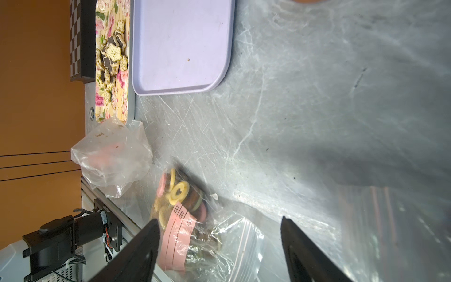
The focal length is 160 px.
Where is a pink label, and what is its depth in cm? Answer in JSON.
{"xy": [182, 221], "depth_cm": 18.6}
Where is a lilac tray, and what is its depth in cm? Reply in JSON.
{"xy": [182, 30], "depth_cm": 22.1}
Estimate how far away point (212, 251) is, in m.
0.189
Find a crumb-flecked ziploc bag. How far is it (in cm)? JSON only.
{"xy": [210, 241], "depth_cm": 19.0}
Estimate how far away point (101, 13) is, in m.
0.419
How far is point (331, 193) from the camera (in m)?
0.122
